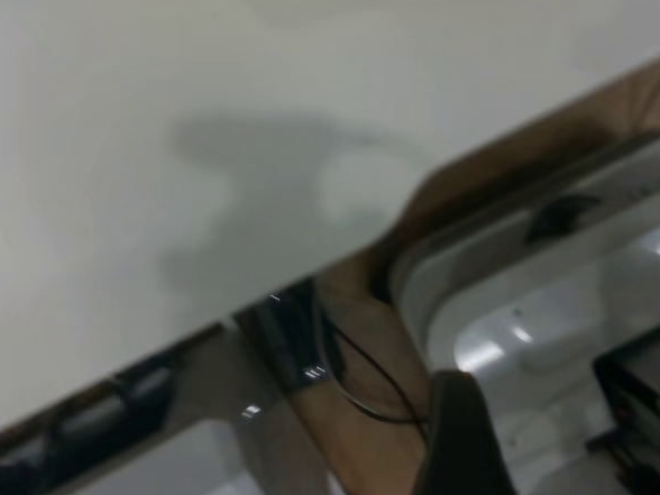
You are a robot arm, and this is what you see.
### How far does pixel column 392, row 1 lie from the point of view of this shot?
The depth is 40.3 centimetres.

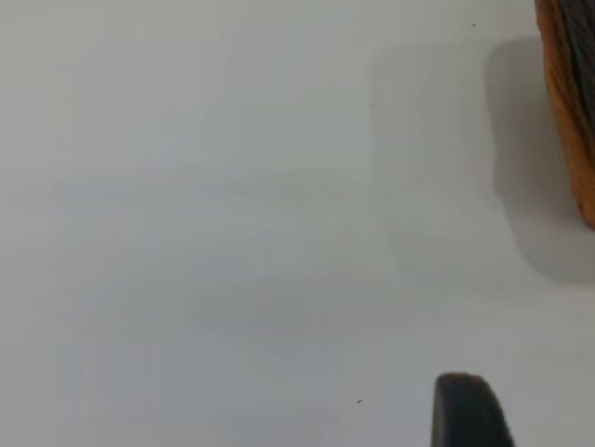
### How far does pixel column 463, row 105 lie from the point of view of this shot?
The depth is 57.0 centimetres.

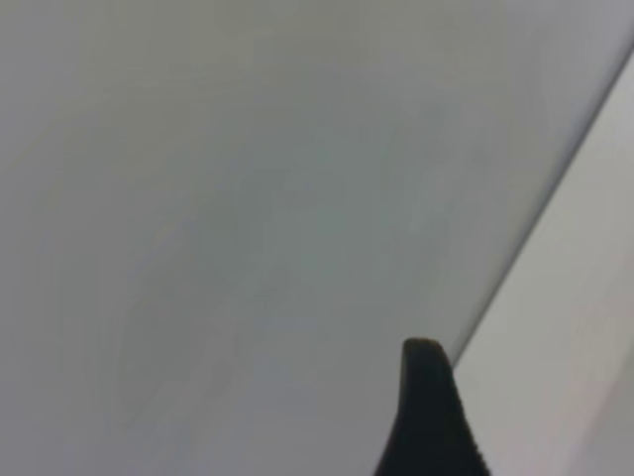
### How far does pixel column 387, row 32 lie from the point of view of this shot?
The depth is 54.2 centimetres.

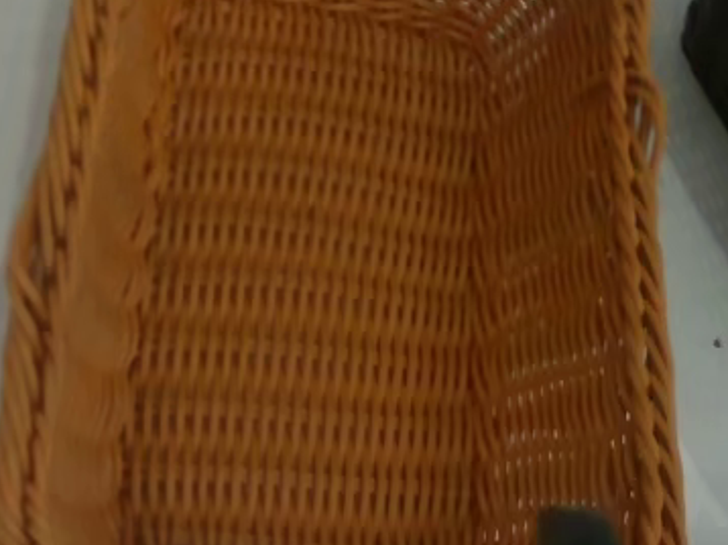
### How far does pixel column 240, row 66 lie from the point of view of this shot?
The depth is 48.4 centimetres.

